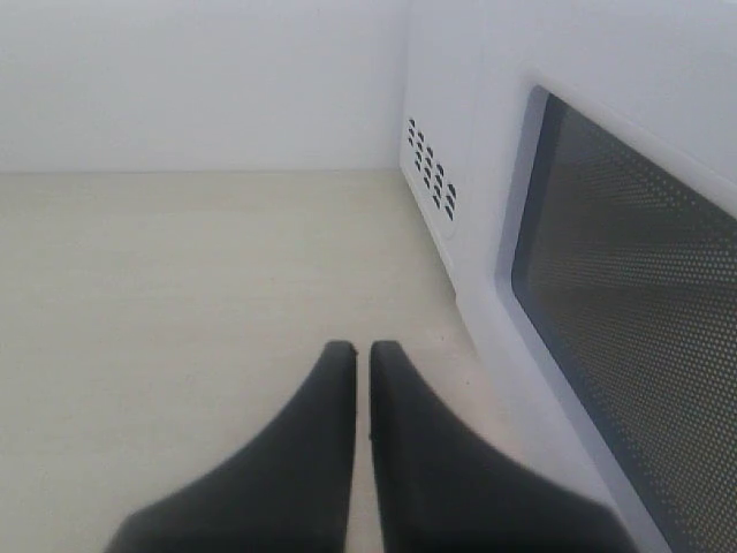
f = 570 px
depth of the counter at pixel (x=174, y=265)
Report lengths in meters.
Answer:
0.496 m
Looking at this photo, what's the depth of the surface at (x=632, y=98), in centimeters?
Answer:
21.3 cm
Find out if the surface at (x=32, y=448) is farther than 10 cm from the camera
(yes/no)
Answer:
Yes
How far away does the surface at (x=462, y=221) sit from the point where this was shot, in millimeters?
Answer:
424 mm
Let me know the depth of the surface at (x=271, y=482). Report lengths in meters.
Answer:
0.063 m
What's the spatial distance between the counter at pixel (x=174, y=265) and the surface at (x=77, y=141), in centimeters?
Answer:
21.9 cm
